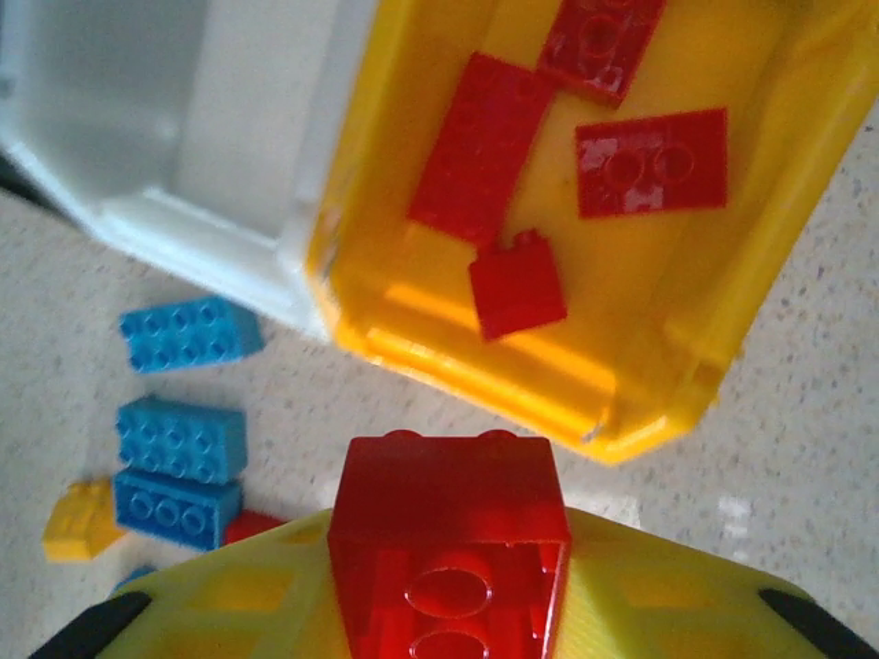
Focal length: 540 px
(1) With the bigger red lego located at column 449, row 536 as the destination, does the yellow bin located at column 666, row 288 travel closer to the camera or farther from the camera?
Solution: Closer.
(2) Which side of the image would the yellow bin located at column 666, row 288 move toward on its way to the small red lego located at column 517, row 287, the left or the right?
Solution: Left.
(3) in this photo, which way does the yellow bin located at column 666, row 288 have to slide to end up at the bigger red lego located at column 449, row 536: right or left?
Solution: Left.
(4) Measured from the camera, is the bigger red lego located at column 449, row 536 closer or farther than the yellow lego located at column 80, row 529?
Solution: Closer.
(5) Does the width of the small red lego located at column 517, row 287 fall short of 70 mm? Yes or no?
Solution: Yes.
(6) Camera-relative depth: does the small red lego located at column 517, row 287 move closer or farther to get to the bigger red lego located at column 449, row 536?
Solution: Closer.
(7) To end up at the bigger red lego located at column 449, row 536, should the yellow lego located at column 80, row 529 be nudged left or right?
Solution: Right.
(8) Judging by the image, which way, down or up, should the bigger red lego located at column 449, row 536 go to reach the small red lego located at column 517, row 287?
Solution: Up.
